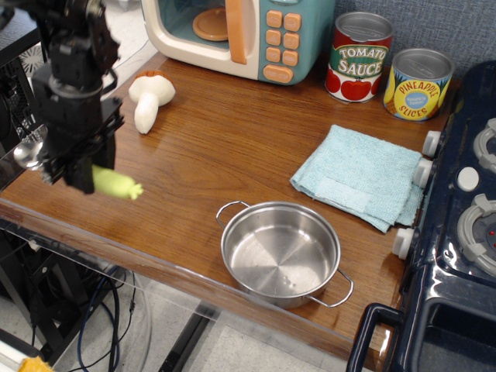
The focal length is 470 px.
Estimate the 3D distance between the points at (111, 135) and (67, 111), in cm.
5.4
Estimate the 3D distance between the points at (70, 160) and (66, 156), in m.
0.005
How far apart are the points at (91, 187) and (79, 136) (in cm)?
5.8
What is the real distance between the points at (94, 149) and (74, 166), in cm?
4.6
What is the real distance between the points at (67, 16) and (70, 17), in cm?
0.3
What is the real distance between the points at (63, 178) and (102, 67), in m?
0.121
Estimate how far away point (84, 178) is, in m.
0.412
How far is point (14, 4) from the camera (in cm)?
24.9
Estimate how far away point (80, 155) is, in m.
0.399
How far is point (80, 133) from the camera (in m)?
0.389
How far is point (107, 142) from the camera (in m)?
0.424
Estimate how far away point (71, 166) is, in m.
0.401
